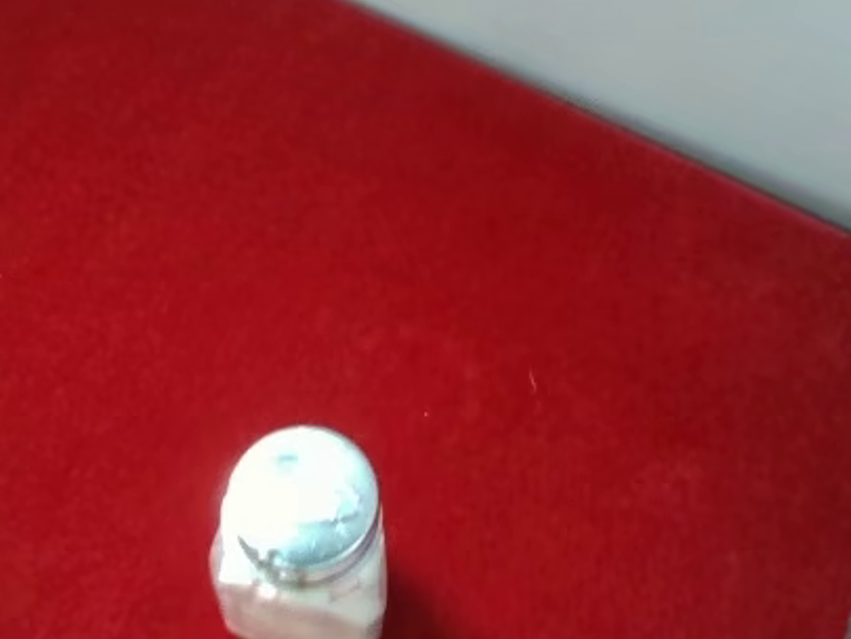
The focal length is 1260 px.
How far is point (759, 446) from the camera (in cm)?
34.6
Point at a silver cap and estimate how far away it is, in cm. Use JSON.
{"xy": [301, 503], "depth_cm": 25.1}
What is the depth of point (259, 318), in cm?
36.4
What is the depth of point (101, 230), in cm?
37.6
